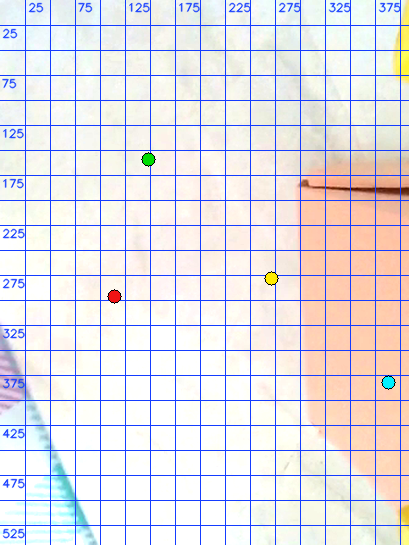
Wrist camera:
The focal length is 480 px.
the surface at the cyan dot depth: 0.203 meters
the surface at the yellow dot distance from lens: 0.301 meters
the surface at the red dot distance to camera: 0.371 meters
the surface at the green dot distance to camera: 0.315 meters
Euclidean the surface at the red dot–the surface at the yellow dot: 0.132 meters
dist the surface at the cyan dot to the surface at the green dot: 0.201 meters
